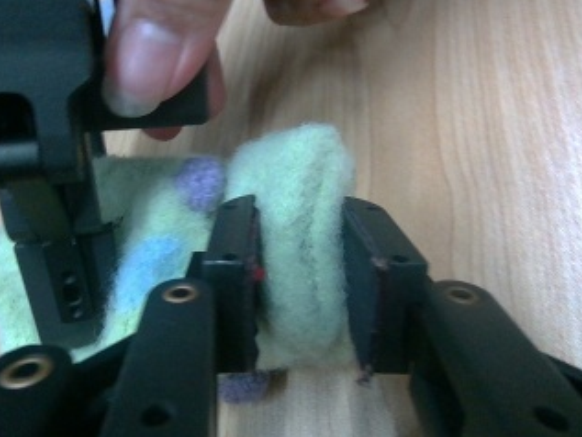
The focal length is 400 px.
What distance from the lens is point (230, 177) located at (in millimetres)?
108

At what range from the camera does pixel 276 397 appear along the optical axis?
4.31 inches

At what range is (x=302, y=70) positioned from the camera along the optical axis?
0.157 m

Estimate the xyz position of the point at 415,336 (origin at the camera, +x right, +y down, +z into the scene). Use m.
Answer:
(0.021, 0.020, 0.070)

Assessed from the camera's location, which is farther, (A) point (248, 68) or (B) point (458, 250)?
(A) point (248, 68)

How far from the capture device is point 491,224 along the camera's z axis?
0.102 metres

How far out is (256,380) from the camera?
0.346 feet

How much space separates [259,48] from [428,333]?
0.148m

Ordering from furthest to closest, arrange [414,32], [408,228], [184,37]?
[414,32] → [408,228] → [184,37]

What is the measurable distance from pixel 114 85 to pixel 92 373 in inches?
2.36

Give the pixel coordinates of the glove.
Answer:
(302, 180)

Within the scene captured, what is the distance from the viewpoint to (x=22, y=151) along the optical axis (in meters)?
0.067

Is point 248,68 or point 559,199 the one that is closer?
point 559,199

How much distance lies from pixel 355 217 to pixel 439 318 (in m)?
0.030

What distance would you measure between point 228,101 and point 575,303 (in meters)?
0.139

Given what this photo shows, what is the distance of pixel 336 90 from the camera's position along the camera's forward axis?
0.144 metres

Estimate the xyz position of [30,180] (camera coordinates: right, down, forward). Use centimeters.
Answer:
(-4.9, -0.7, 7.1)

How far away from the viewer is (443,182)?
0.367ft
